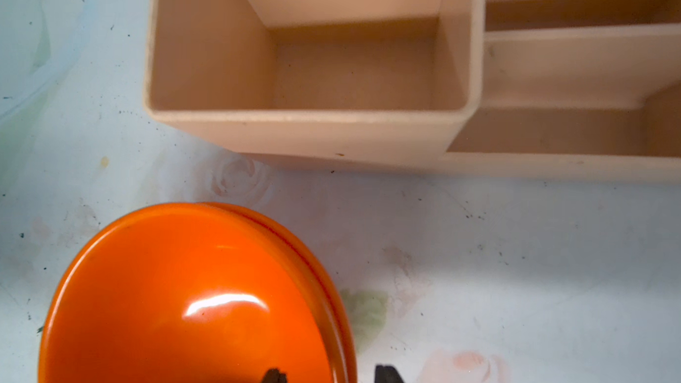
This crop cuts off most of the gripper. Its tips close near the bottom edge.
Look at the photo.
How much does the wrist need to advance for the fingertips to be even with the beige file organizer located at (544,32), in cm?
Approximately 4.6 centimetres.

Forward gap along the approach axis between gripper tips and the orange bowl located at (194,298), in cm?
3.6 centimetres more.

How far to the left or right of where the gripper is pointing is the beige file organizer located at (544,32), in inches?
About 2.6 inches right.

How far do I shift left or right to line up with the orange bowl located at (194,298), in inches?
Roughly 2.0 inches left.

